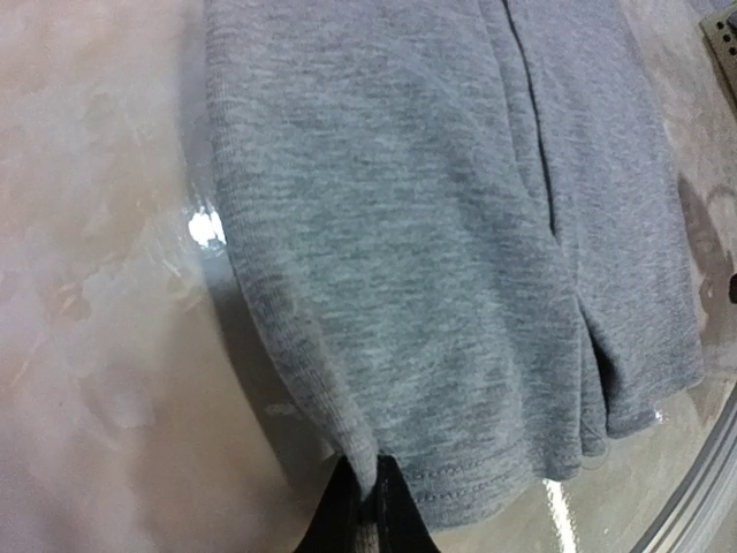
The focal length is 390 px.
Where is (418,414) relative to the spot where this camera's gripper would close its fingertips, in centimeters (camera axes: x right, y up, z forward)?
(1.4, 1.5, 0.5)

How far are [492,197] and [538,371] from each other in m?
0.056

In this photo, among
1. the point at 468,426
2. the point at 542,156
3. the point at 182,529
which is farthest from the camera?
the point at 542,156

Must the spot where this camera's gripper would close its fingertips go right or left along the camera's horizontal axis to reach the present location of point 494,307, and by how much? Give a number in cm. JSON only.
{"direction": "right", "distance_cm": 3.7}

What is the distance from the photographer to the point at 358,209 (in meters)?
0.099

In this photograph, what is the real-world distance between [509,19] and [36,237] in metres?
0.176

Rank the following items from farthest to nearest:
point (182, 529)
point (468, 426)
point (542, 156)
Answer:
point (542, 156), point (468, 426), point (182, 529)

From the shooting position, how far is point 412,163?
4.15 inches

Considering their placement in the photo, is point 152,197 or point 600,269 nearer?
point 152,197

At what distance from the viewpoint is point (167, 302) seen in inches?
3.27

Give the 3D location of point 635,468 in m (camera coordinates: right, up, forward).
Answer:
(0.130, -0.095, 0.142)

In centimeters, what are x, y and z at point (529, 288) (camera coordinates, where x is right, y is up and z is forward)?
(4.9, -0.5, 11.1)

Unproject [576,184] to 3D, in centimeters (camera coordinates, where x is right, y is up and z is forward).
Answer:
(7.9, 3.2, 13.1)

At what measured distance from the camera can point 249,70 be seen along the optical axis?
9.1cm

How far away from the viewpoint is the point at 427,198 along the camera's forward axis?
0.346 ft

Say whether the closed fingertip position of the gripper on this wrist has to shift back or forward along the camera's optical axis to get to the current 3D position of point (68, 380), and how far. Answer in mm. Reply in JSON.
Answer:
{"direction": "back", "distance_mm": 20}

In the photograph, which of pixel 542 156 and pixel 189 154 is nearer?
pixel 189 154

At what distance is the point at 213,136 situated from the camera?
8.8cm

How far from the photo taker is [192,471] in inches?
3.20

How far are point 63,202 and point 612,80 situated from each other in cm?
22.4

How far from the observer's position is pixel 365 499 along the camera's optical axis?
0.076 m

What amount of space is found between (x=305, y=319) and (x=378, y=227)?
0.098 ft

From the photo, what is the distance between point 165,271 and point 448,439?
3.34 inches

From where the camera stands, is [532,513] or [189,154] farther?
[532,513]

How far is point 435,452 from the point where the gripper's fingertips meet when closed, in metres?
0.020

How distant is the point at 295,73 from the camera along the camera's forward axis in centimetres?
9.6

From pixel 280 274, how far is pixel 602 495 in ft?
0.542
